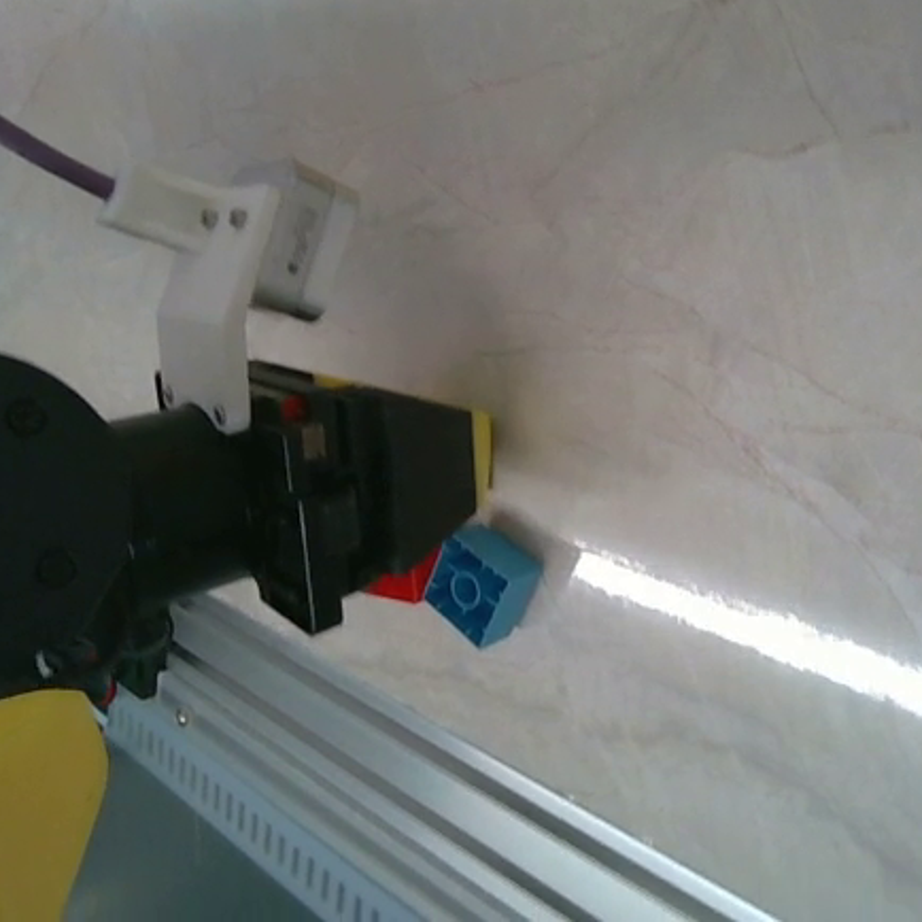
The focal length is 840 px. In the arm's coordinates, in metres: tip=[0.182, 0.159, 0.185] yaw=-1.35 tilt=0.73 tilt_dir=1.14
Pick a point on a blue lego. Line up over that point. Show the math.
Blue lego: at (483, 581)
Going straight down, the gripper lands at: (876, 512)
Offset right in the image ≈ -0.128 m
Offset up in the image ≈ -0.032 m
Image right, in the arm's axes = (cos(yaw), sin(yaw)) = (cos(-1.35), sin(-1.35)) = (0.219, -0.976)
Image up, in the arm's axes = (-sin(yaw), cos(yaw)) = (0.976, 0.219)
Move = offset right × image right + offset up × image up = -0.128 × (0.219, -0.976) + (-0.032) × (0.976, 0.219) = (-0.059, 0.118) m
Goal = tip + move = (0.182, 0.159) + (-0.059, 0.118) = (0.123, 0.277) m
Length of the move = √((-0.059)² + 0.118²) = 0.132 m
Lined up before moving (within 0.02 m)? 0.132 ≥ 0.02, so no
